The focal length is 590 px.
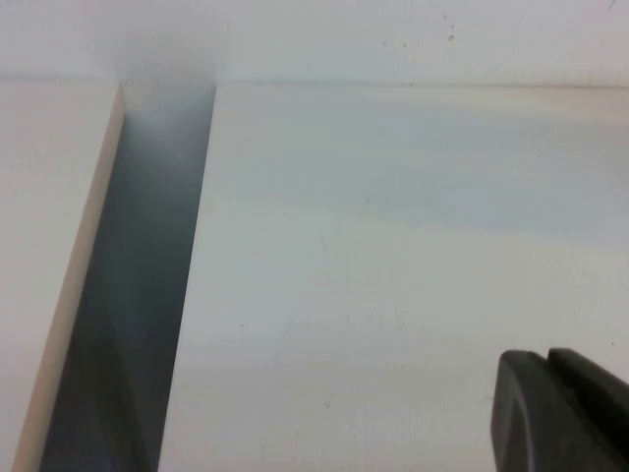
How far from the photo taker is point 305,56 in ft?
1.815

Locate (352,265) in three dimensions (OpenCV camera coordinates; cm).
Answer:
(2.7, 1.4, 38.3)

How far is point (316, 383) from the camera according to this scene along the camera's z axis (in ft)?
1.034

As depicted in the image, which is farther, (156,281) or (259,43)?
(156,281)

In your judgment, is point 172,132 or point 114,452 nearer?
point 172,132

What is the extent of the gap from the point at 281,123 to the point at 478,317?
257mm

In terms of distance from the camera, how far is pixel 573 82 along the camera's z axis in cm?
57.1

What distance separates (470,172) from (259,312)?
21.4cm

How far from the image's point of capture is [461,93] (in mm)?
562

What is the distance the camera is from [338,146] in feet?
1.616

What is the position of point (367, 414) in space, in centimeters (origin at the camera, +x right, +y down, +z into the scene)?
(2.9, 8.7, 30.2)

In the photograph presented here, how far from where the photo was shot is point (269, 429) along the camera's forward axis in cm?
29.5

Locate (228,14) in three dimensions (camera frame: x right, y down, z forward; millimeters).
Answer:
(-73, -203, 529)

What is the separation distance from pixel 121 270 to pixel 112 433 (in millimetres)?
202

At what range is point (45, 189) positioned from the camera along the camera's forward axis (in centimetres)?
44.5

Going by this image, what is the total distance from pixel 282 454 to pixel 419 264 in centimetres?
15.6

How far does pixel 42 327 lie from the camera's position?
0.340 metres

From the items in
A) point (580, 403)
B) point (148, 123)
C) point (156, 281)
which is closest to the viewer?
point (580, 403)

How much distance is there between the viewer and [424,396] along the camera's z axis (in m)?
0.310

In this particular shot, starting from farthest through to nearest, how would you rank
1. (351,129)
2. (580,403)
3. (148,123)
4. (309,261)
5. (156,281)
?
(156,281), (148,123), (351,129), (309,261), (580,403)

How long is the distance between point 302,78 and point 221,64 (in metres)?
0.076

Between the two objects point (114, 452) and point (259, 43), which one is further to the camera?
point (114, 452)

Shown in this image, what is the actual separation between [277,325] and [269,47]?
30.7cm
